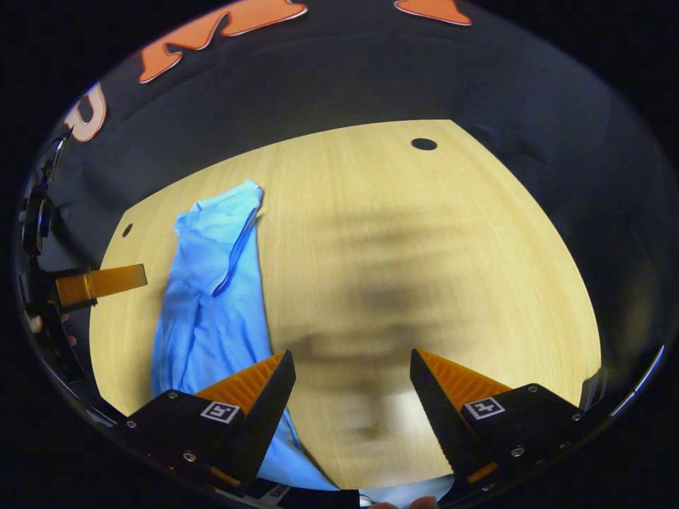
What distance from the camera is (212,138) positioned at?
1.398 ft

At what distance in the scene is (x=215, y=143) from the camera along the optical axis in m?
0.448

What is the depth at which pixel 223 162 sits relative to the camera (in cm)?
51.9

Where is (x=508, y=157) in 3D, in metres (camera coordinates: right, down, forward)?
(0.476, -0.320, 0.450)

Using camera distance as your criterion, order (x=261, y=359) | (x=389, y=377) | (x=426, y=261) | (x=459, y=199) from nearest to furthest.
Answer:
(x=389, y=377), (x=261, y=359), (x=426, y=261), (x=459, y=199)

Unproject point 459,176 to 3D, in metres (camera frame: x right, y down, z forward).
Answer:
(0.205, -0.155, 0.330)

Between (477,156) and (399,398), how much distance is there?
0.481 m

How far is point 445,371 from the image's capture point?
10.3 cm

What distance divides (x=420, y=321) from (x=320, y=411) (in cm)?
15.6

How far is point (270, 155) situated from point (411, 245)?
16.33 inches

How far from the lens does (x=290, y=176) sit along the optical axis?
0.408 metres

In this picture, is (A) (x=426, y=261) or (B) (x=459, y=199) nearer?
(A) (x=426, y=261)

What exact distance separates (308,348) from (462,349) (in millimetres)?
168

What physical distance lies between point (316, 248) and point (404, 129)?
16.15 inches

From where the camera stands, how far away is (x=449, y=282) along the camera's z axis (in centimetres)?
23.8

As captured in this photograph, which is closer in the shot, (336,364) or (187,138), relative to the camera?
(336,364)

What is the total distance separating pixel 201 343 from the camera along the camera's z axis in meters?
0.240

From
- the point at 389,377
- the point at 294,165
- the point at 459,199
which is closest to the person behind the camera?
the point at 389,377

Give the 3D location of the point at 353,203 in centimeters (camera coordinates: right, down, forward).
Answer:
(2.2, -8.7, 33.4)

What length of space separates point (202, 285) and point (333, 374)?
0.235 metres

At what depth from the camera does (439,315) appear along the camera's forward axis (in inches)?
8.66

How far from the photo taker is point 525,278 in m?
0.214

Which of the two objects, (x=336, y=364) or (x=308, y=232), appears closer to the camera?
(x=336, y=364)
